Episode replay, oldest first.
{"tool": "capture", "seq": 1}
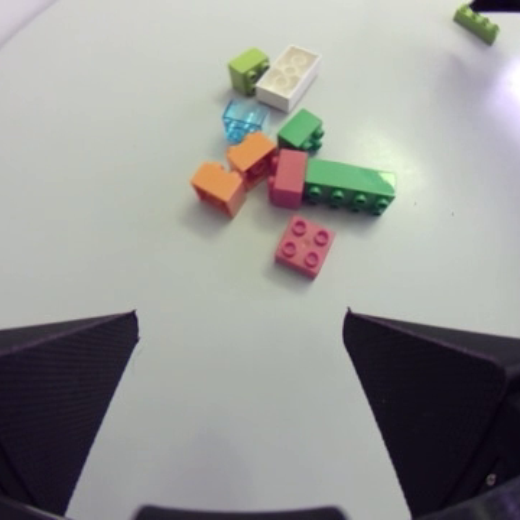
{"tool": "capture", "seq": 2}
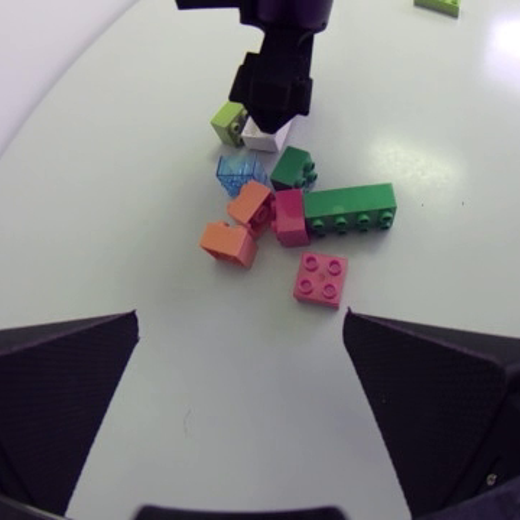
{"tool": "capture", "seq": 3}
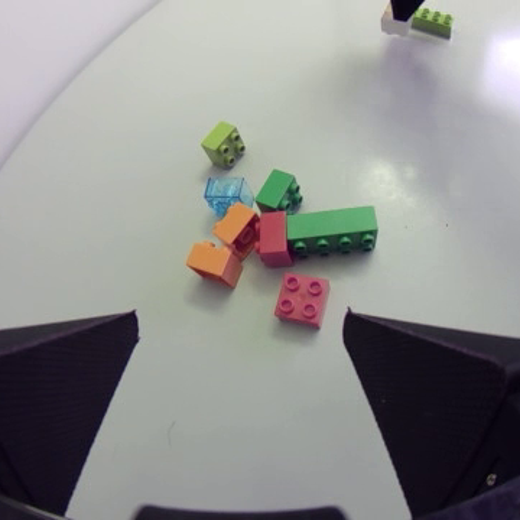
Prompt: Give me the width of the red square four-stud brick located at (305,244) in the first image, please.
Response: around 1.2 inches

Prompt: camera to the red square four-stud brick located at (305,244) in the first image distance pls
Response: around 8.3 inches

